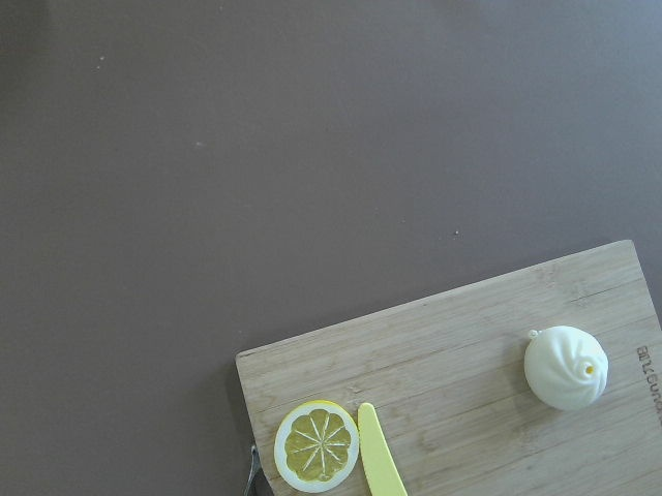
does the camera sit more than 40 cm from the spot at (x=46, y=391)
no
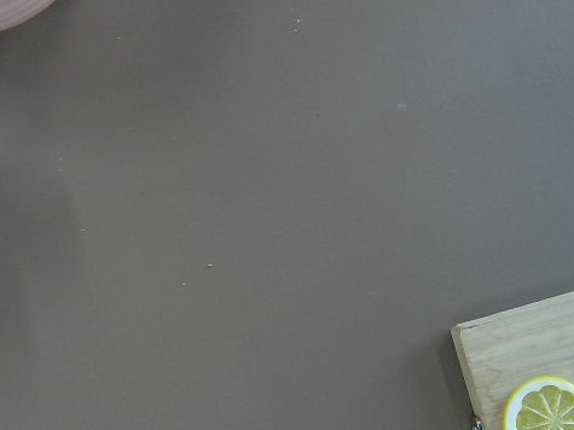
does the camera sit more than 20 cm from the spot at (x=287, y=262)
yes
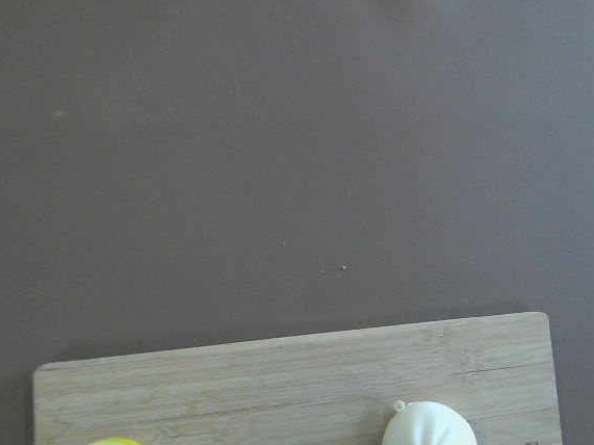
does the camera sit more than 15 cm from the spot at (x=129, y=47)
yes
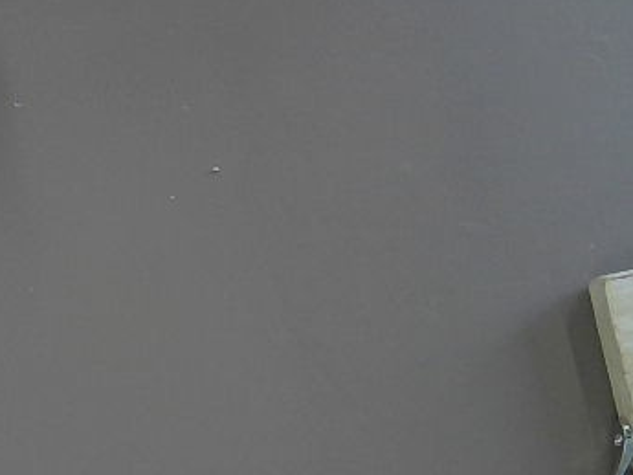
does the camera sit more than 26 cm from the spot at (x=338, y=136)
yes
